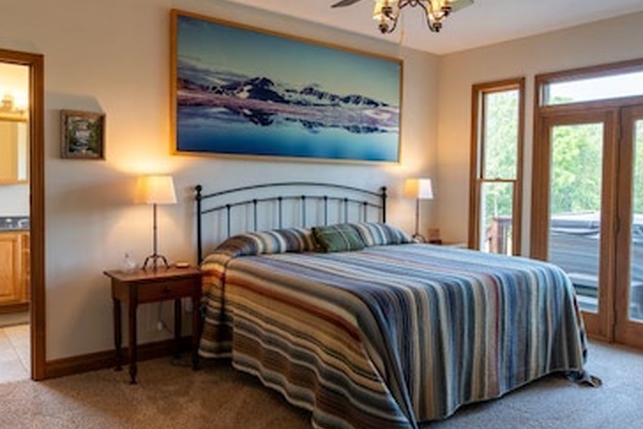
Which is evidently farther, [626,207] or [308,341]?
[626,207]

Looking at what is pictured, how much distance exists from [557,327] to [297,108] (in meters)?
2.82

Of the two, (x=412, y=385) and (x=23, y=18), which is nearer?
(x=412, y=385)

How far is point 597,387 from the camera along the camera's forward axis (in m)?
3.52

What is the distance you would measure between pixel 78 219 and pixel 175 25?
161cm

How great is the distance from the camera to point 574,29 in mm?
4619

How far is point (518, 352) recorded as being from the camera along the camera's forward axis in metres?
3.43

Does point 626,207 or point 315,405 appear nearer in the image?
point 315,405

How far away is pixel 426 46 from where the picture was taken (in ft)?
18.5

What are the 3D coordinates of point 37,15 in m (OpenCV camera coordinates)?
(-1.85, -1.32, 3.74)

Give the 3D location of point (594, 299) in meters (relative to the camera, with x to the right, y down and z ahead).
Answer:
(2.44, 0.76, 4.67)

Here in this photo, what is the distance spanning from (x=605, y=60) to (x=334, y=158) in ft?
8.30

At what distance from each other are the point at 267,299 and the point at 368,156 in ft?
7.86

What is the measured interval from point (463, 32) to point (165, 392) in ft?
13.0

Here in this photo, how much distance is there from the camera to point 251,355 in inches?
144

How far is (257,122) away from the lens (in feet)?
15.4

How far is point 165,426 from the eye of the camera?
123 inches

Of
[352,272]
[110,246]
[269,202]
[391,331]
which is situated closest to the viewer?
[391,331]

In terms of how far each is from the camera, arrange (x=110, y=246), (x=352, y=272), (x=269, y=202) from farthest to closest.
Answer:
(x=269, y=202) → (x=110, y=246) → (x=352, y=272)

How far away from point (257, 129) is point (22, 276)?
2.97 metres

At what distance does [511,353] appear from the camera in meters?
3.39

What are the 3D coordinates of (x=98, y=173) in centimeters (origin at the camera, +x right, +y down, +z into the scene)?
(-157, -29, 404)

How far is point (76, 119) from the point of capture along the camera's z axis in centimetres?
388
